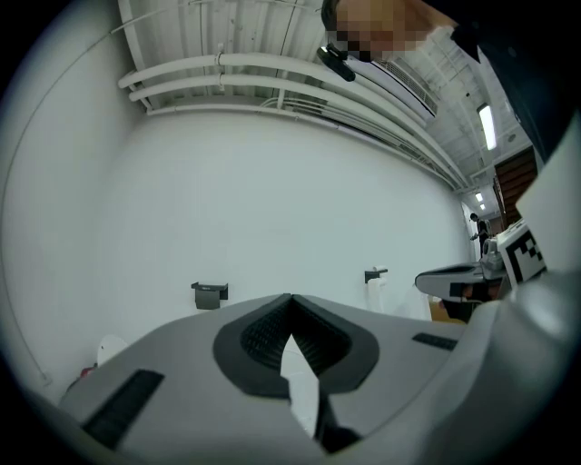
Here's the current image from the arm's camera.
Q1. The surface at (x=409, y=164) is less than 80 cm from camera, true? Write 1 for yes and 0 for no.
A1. 0

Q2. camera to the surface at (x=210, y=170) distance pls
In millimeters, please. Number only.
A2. 820

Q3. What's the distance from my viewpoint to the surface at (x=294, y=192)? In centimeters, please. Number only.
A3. 93.2

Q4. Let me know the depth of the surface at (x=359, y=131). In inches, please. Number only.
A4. 49.6

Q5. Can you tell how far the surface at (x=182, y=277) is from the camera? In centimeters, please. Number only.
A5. 64.2

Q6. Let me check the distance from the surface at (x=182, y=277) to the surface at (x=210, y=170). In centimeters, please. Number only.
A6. 71.1

